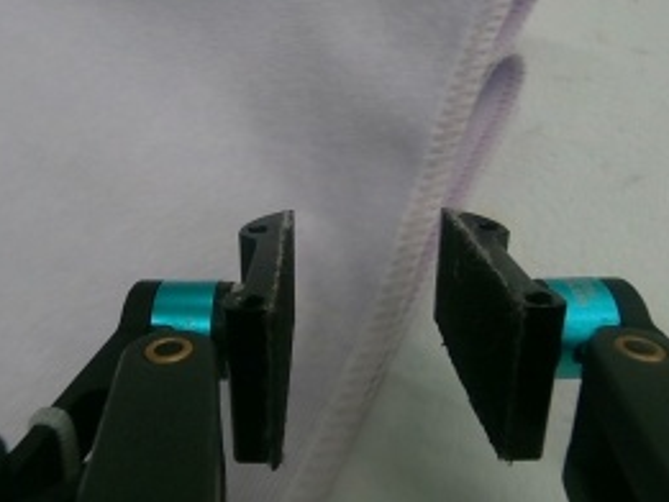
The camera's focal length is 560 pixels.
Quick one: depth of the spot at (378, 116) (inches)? 5.6
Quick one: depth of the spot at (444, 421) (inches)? 4.5
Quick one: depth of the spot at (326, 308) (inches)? 4.6
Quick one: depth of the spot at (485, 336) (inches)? 3.2
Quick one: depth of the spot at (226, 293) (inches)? 3.1
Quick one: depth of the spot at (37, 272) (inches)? 5.5
